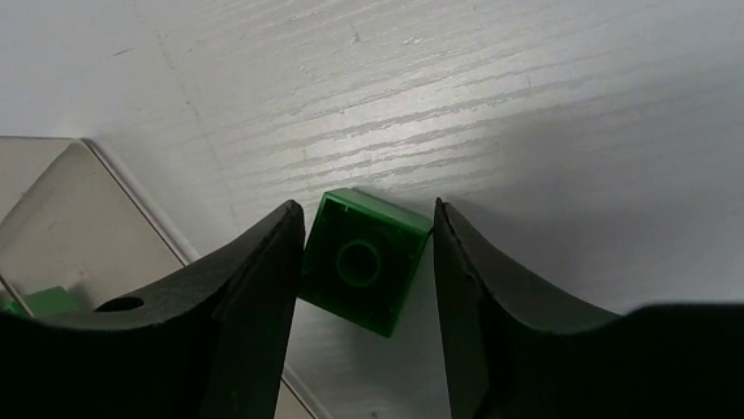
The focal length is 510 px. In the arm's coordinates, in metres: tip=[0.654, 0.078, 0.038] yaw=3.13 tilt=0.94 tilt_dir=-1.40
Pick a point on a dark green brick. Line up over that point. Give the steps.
Dark green brick: pixel (365, 247)
Where the gripper would land: (368, 214)
Offset right in the picture: about 0.001 m
Offset up in the picture: about -0.009 m
Picture right, in the arm's axes = (cos(yaw), sin(yaw)) = (cos(3.13), sin(3.13)) = (-1.000, 0.012)
Picture up, in the arm's axes = (-sin(yaw), cos(yaw)) = (-0.012, -1.000)
Move = offset right * picture right + offset up * picture up = 0.001 * (-1.000, 0.012) + (-0.009) * (-0.012, -1.000) = (-0.001, 0.009) m
Goal = tip + move = (0.654, 0.078) + (-0.001, 0.009) = (0.653, 0.087) m
Length of the move = sqrt((-0.001)^2 + 0.009^2) = 0.009 m
Lined up before the move (within 0.02 m)? 0.009 < 0.02, so yes
